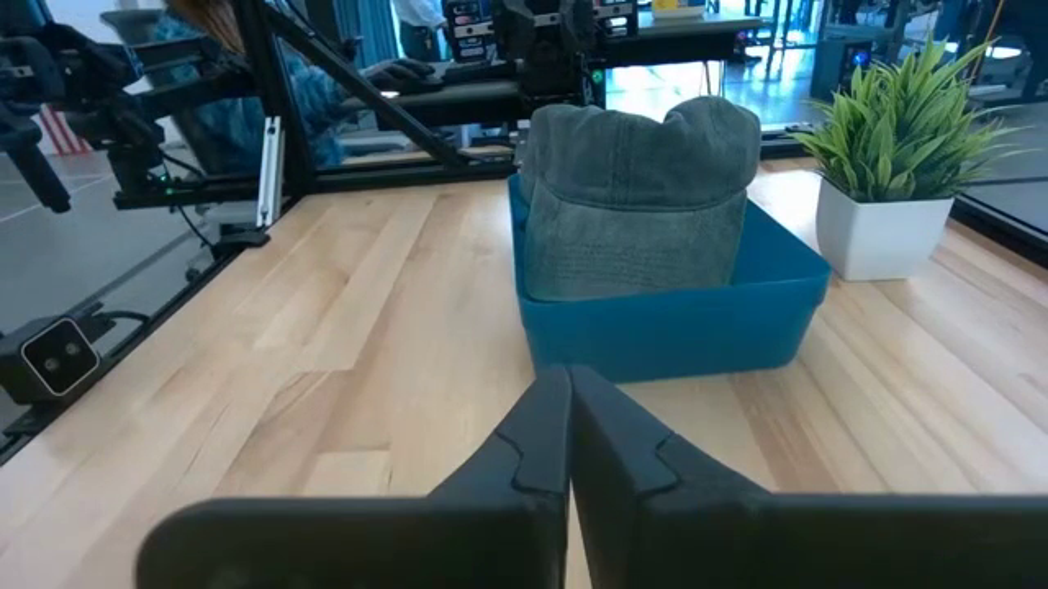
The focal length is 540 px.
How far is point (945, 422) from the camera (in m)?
0.280
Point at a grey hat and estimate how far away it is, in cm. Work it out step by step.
Position in the image: (634, 182)
Opposite edges: (532, 204), (744, 192)
Apparent size = sqrt((744 - 532)^2 + (204 - 192)^2) = 212 px
Actual size ≈ 15.0 cm
Depth = focal length * actual size / apparent size = 540 * 15.0 / 212 = 38.2 cm
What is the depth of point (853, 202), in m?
0.381
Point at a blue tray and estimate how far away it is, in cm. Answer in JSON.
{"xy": [672, 334], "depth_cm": 30.9}
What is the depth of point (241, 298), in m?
0.481
